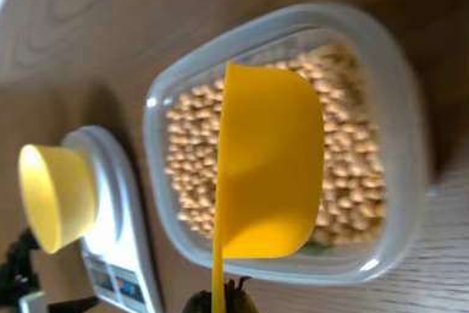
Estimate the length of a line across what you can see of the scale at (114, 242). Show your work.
True size ≈ 21.9 cm
Edges: (89, 126), (127, 311)
Size in the image = √((127 - 89)² + (311 - 126)²) = 189 px
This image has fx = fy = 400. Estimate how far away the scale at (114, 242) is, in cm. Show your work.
Distance from the camera = focal length × true size / size in the image = 400 × 21.9 / 189 = 46.3 cm
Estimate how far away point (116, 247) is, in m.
0.44
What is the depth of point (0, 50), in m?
0.73
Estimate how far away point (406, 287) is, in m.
0.22
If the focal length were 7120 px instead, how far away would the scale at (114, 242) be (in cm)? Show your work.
Distance from the camera = focal length × true size / size in the image = 7120 × 21.9 / 189 = 825.0 cm
